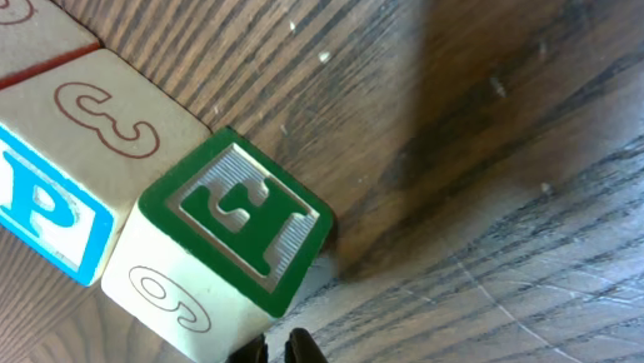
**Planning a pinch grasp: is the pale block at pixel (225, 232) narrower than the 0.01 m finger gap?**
no

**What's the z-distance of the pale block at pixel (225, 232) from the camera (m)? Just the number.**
0.075

